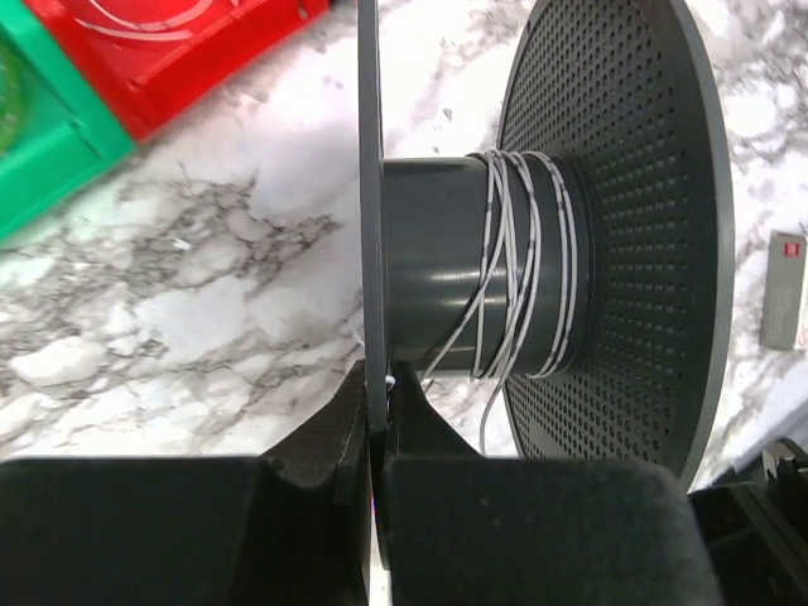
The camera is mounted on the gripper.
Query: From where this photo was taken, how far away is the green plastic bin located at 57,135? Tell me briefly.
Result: Roughly 0.201 meters.
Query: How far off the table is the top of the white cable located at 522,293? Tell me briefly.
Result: Its top is 0.183 meters up.
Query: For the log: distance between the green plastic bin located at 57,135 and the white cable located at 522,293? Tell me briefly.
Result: ~0.197 meters
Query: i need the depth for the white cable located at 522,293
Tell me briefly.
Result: The white cable located at 522,293 sits about 0.149 meters away.
